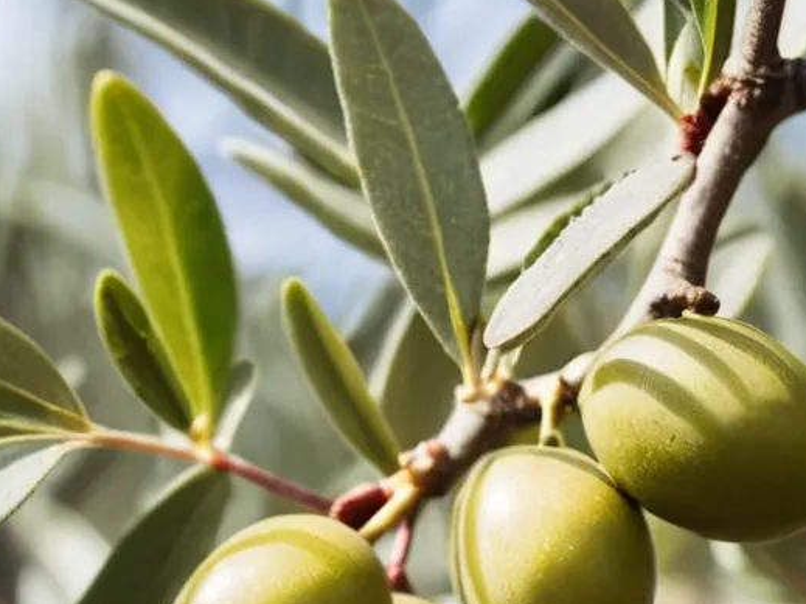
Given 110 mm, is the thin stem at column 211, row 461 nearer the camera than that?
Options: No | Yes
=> No
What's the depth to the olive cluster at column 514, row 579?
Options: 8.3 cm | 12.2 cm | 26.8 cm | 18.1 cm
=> 18.1 cm
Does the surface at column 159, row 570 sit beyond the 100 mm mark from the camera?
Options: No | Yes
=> Yes
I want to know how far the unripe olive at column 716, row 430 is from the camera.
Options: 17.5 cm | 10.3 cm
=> 17.5 cm
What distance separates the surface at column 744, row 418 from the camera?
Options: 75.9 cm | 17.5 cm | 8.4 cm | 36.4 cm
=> 17.5 cm
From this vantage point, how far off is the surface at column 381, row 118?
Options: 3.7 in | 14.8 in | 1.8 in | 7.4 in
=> 7.4 in
